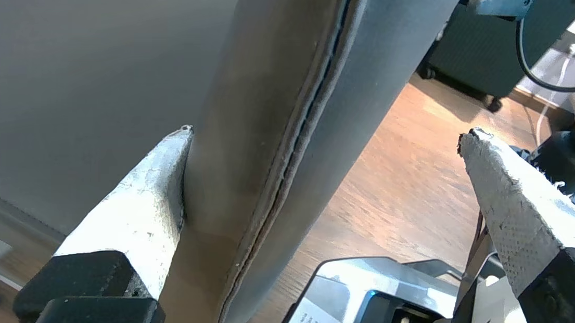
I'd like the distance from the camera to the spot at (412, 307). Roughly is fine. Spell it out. five hundred seventy-seven millimetres
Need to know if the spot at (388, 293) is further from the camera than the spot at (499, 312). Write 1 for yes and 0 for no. 1
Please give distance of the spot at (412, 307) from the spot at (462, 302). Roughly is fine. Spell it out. two hundred four millimetres
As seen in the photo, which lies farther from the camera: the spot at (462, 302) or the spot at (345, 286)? the spot at (345, 286)
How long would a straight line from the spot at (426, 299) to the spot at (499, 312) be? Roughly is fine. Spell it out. two hundred seventy-seven millimetres
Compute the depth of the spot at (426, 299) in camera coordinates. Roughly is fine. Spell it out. five hundred eighty-eight millimetres
